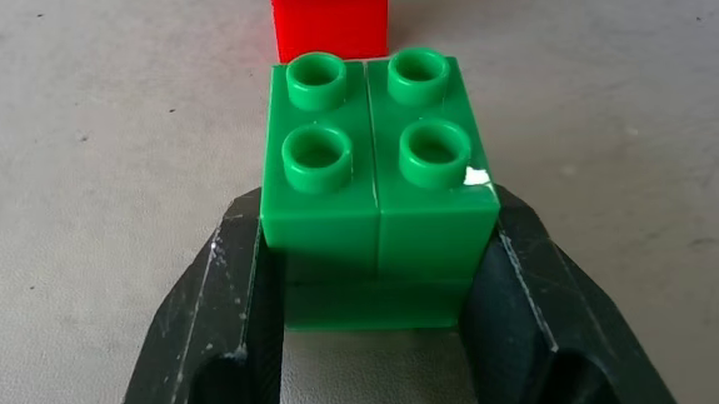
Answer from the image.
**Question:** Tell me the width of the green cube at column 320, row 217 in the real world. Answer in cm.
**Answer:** It measures about 1.7 centimeters.

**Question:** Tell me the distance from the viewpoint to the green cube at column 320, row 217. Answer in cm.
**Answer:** Around 7.0 centimeters.

